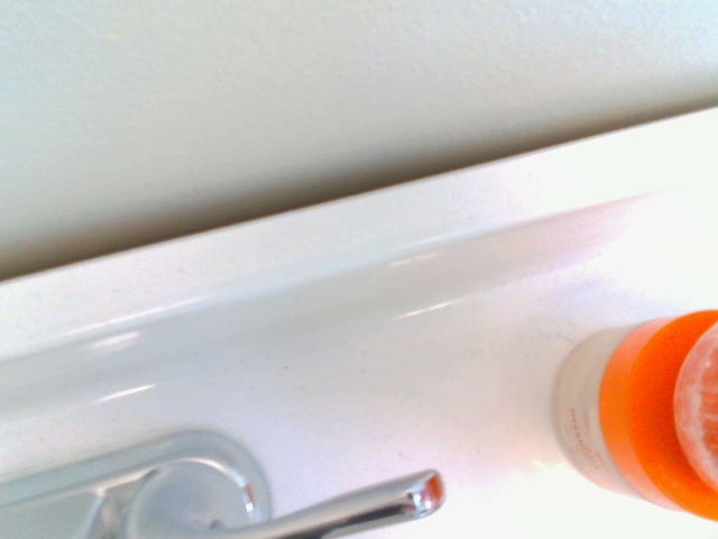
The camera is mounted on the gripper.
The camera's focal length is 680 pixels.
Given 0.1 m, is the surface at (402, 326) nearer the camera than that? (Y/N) N
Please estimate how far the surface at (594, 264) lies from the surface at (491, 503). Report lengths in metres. 0.089 m
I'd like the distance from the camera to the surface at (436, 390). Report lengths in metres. 0.227 m
